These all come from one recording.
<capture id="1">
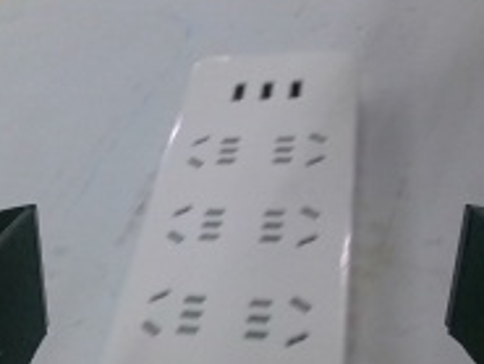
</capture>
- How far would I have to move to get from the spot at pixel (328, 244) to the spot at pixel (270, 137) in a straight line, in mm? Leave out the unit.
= 67
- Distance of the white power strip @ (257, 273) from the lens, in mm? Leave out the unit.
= 216
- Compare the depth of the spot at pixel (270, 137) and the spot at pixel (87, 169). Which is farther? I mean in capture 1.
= spot at pixel (87, 169)
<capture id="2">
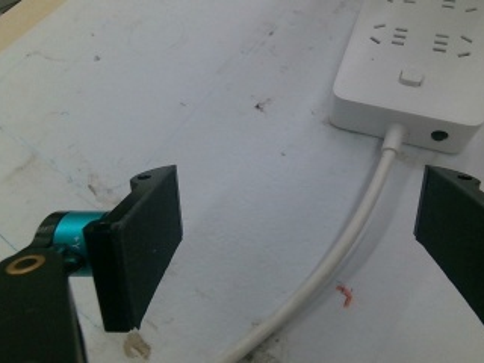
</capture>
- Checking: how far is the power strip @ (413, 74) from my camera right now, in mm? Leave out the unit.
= 186
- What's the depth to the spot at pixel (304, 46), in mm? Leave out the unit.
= 256
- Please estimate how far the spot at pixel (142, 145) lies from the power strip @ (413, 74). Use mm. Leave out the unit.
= 183
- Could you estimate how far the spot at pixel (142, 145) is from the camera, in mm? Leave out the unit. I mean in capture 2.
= 238
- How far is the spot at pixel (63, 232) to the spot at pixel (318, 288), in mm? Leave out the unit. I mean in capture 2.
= 130
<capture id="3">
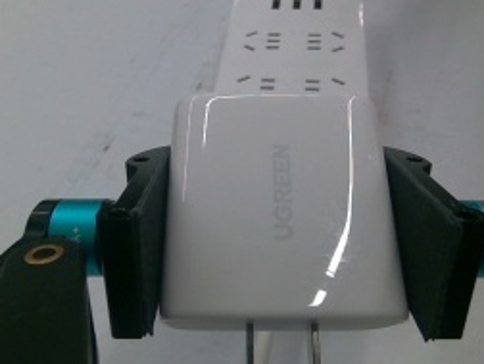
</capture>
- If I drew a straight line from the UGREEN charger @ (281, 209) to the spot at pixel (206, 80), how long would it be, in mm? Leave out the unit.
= 216
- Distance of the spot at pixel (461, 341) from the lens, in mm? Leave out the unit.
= 180
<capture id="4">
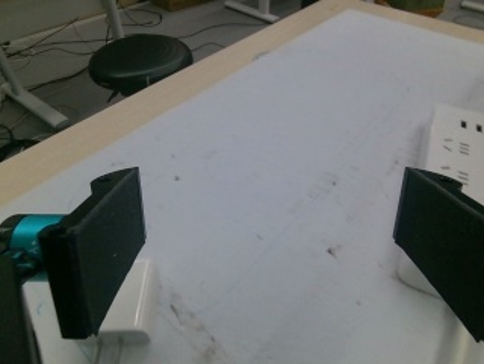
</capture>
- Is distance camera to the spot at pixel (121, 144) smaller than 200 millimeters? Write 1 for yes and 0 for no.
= 0
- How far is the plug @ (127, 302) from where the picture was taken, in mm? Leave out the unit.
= 210
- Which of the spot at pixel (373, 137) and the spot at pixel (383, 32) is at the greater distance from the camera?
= spot at pixel (383, 32)
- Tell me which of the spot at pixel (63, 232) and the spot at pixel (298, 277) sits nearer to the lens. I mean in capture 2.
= spot at pixel (63, 232)
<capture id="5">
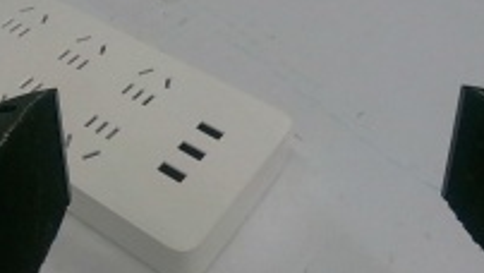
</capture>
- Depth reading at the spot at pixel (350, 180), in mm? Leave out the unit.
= 256
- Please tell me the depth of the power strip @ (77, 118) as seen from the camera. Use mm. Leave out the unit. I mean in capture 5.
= 233
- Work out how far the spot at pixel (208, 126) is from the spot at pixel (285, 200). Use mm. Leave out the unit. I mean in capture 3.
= 26
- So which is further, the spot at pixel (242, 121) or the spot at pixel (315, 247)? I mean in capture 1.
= spot at pixel (242, 121)
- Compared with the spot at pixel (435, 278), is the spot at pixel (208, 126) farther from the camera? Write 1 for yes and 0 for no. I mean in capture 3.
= 1
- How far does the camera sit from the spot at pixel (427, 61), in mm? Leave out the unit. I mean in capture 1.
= 329
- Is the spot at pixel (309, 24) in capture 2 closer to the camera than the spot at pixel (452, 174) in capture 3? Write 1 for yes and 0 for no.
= 0
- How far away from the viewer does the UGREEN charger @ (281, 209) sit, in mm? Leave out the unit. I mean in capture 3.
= 91
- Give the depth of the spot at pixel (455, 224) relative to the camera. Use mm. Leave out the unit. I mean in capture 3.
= 72
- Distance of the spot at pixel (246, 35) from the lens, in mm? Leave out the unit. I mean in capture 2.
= 272
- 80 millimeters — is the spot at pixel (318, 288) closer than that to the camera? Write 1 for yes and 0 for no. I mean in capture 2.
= 0
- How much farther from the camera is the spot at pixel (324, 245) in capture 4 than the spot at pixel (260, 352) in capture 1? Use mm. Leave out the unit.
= 72
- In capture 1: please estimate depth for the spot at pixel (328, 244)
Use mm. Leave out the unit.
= 220
